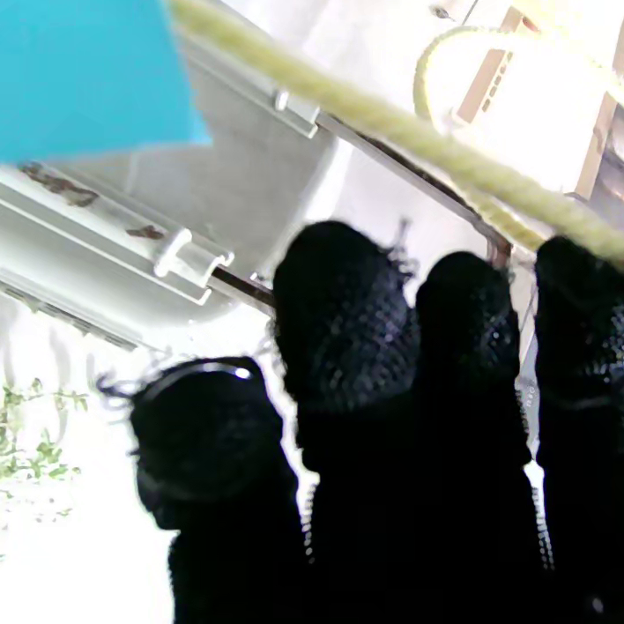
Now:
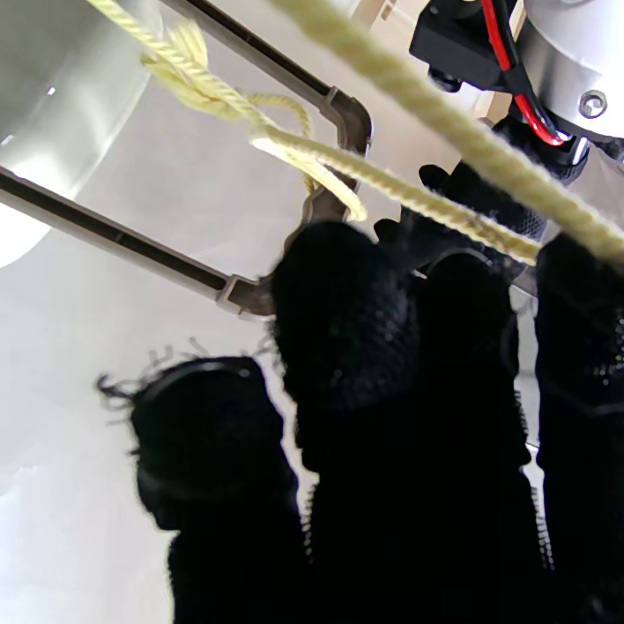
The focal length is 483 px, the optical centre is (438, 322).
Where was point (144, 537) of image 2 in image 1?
hidden
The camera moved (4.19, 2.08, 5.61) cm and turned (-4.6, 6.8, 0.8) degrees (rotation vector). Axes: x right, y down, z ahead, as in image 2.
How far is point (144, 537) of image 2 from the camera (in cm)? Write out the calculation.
Same point in image 1: hidden, so can't triangulate
Depth ≈ 38.5 cm
